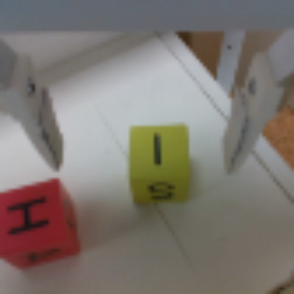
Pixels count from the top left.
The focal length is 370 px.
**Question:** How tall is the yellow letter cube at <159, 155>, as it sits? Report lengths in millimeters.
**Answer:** 36

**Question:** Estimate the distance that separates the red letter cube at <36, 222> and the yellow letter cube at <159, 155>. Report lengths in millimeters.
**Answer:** 80

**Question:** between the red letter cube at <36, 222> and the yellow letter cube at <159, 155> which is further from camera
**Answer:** yellow letter cube

